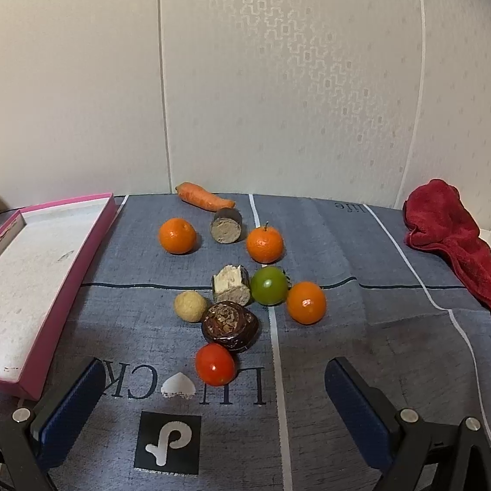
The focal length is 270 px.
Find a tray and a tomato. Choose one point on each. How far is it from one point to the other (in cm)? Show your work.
Tray: at (68, 288), depth: about 22.4 cm
Tomato: at (214, 364), depth: about 17.0 cm
Offset in the image plane: about 14.6 cm
Depth offset = 22.4 - 17.0 = 5.4 cm
Total distance = sqrt(offset in the image plane^2 + depth offset^2) = sqrt(14.6^2 + 5.4^2) = 15.6 cm
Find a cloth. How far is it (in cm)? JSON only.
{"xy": [350, 323], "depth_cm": 21.0}
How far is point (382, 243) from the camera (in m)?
0.31
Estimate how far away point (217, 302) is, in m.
0.23
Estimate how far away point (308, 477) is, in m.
0.12
